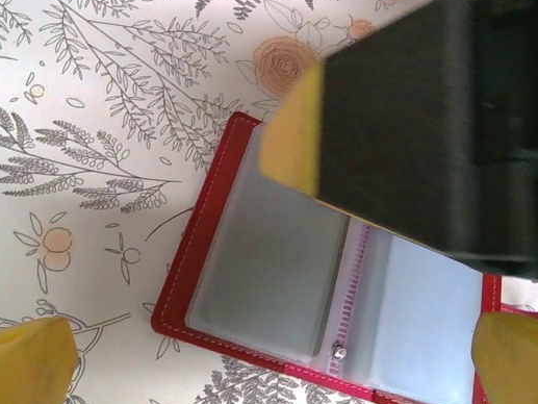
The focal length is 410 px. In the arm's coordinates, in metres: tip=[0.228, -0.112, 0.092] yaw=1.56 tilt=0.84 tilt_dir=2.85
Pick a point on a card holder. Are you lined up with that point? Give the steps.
Card holder: at (242, 279)
Where the gripper would land if it went straight down: (215, 331)
Error right in the image ≈ 0.011 m
Error up in the image ≈ 0.021 m
Image right, in the arm's axes = (cos(yaw), sin(yaw)) = (cos(1.56), sin(1.56)) = (0.011, 1.000)
Image up, in the arm's axes = (-sin(yaw), cos(yaw)) = (-1.000, 0.011)
Move = error right × image right + error up × image up = 0.011 × (0.011, 1.000) + 0.021 × (-1.000, 0.011) = (-0.021, 0.011) m
Target = tip + move = (0.228, -0.112) + (-0.021, 0.011) = (0.207, -0.101) m
Distance to move = √((-0.021)² + 0.011²) = 0.024 m
Lined up (within 0.02 m)? 0.024 ≥ 0.02, so no
